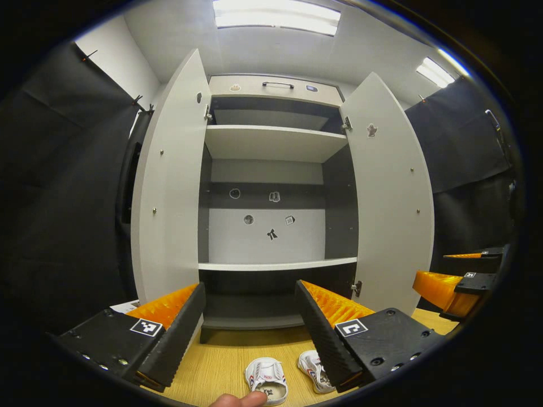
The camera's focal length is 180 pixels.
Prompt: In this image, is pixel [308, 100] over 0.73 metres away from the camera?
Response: No.

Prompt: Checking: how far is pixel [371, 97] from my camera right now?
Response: 0.368 metres.

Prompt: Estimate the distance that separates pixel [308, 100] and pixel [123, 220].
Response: 0.675 metres.

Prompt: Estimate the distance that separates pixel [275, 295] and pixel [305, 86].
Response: 0.934 metres.

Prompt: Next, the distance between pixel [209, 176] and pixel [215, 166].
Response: 0.068 metres.

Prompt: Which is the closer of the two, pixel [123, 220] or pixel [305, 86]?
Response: Pixel [123, 220].

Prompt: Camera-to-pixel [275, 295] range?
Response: 0.616 metres.

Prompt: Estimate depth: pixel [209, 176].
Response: 0.643 metres.

